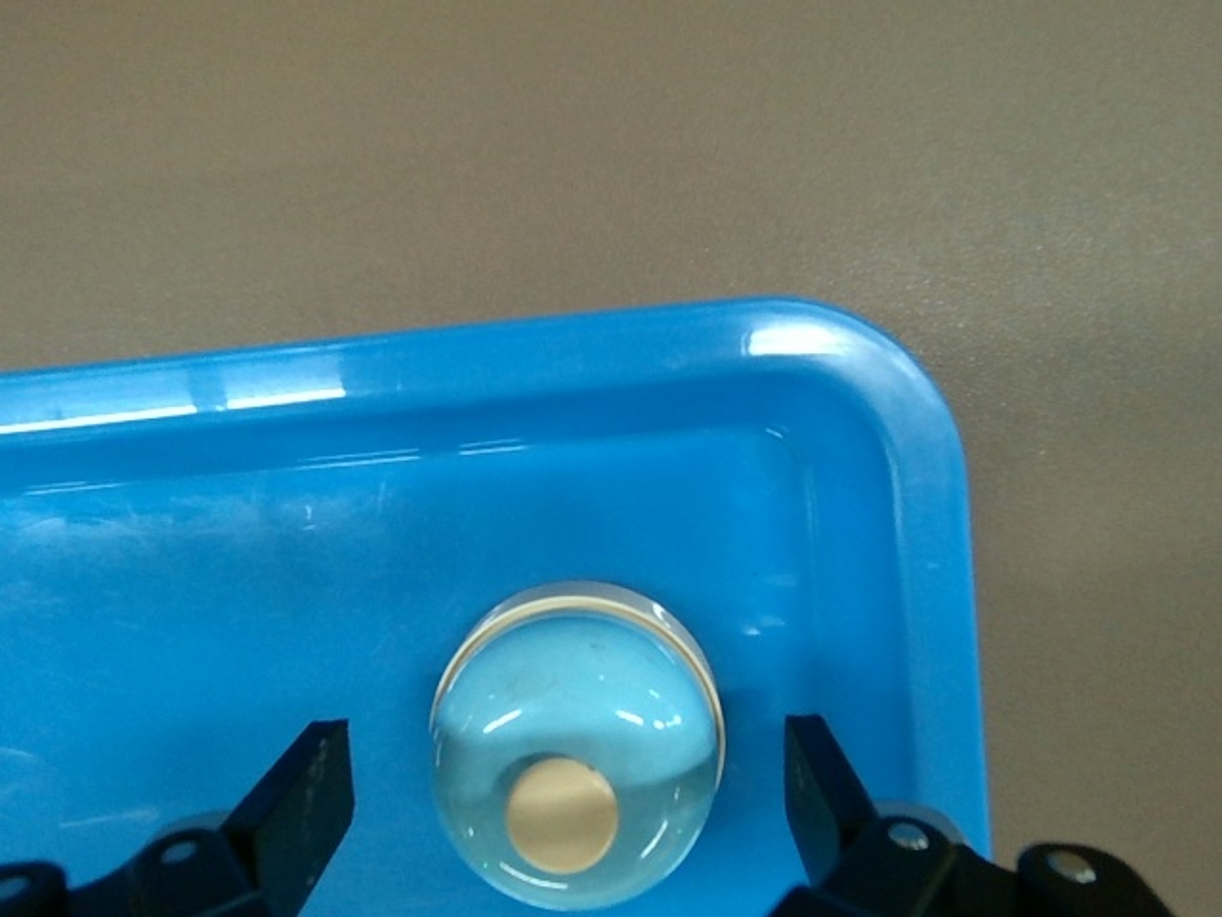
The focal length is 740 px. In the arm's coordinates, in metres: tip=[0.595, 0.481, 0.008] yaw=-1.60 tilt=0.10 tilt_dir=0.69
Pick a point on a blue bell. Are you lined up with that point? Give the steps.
Blue bell: at (575, 744)
Where the gripper would land: (566, 730)
Offset right in the picture ~ 0.006 m
Offset up in the picture ~ 0.010 m
Picture right, in the arm's axes = (cos(yaw), sin(yaw)) = (cos(-1.60), sin(-1.60)) = (-0.029, -1.000)
Picture up, in the arm's axes = (-sin(yaw), cos(yaw)) = (1.000, -0.029)
Move = offset right * picture right + offset up * picture up = 0.006 * (-0.029, -1.000) + 0.010 * (1.000, -0.029) = (0.010, -0.006) m
Goal = tip + move = (0.595, 0.481) + (0.010, -0.006) = (0.605, 0.475) m
Length of the move = sqrt(0.010**2 + (-0.006)**2) = 0.012 m
Lined up (within 0.02 m)? 0.012 < 0.02, so yes
